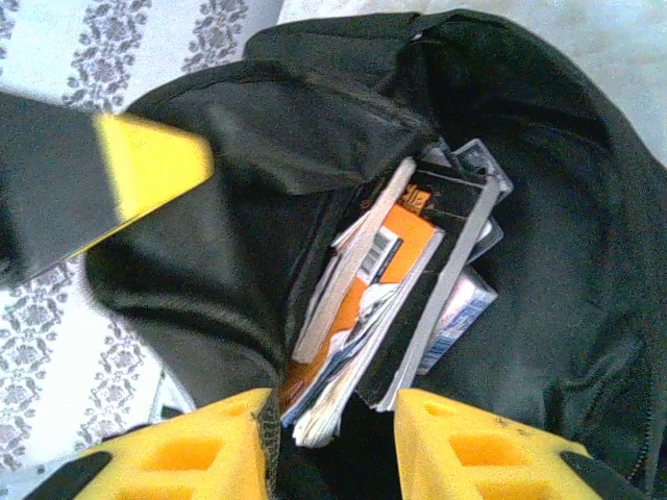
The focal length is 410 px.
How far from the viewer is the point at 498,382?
0.240 metres

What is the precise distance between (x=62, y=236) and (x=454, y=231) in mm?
181

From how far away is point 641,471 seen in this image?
18.6cm

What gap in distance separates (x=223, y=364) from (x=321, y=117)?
0.131 meters

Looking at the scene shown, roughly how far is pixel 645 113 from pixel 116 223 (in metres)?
0.272

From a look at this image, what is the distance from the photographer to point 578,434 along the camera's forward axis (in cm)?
20.6

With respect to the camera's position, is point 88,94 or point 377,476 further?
point 88,94

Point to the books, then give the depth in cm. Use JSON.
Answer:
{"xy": [401, 293], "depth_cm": 23.4}

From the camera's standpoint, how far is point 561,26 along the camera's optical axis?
27.5 centimetres

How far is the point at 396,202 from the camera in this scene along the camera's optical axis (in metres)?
0.253

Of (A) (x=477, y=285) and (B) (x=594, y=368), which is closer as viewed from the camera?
(B) (x=594, y=368)

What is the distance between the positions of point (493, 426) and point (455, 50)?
237mm

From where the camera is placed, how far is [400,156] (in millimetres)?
229

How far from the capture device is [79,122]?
0.127m

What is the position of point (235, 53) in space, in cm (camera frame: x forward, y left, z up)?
(66.3, 16.1, 32.7)

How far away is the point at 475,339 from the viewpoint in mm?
256

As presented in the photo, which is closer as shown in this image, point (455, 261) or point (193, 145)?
point (193, 145)

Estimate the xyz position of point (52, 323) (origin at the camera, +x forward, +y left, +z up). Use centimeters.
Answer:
(59.2, 41.0, -10.1)
